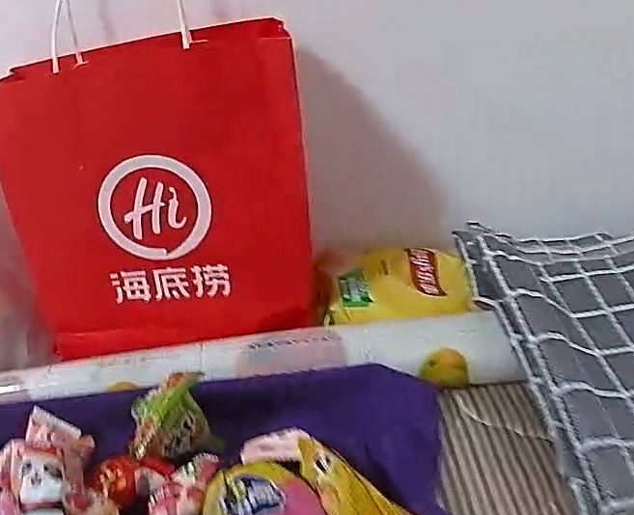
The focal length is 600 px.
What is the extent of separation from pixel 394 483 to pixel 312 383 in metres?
0.109

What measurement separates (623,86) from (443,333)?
32.9 cm

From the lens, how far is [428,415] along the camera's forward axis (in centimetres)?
40.6

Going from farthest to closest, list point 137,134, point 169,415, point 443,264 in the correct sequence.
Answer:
point 443,264 → point 137,134 → point 169,415

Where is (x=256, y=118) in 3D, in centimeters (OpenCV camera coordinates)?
(-3.9, -9.6, 39.8)

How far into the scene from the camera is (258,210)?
433mm

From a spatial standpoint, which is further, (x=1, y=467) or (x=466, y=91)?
(x=466, y=91)

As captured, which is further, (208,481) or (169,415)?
(169,415)

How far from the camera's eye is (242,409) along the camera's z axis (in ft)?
1.394

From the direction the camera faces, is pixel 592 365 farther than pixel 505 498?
Yes

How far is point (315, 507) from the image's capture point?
0.277 metres

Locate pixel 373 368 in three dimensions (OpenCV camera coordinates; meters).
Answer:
(0.042, 0.081, 0.432)

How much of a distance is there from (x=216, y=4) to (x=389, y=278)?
281mm

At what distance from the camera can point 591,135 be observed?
55.0 cm

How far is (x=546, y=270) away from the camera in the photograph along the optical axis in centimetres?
49.7

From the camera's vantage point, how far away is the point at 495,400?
0.452 meters

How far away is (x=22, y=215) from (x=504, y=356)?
0.390 metres

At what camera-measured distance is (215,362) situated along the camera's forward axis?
0.434 metres

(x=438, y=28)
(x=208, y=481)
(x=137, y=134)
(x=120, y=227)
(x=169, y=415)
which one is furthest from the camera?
(x=438, y=28)

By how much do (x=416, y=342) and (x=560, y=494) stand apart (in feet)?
0.516

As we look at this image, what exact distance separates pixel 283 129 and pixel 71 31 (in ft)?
0.714

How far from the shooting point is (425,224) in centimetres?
58.2

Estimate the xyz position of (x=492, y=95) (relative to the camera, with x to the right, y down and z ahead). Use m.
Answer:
(0.164, -0.156, 0.527)
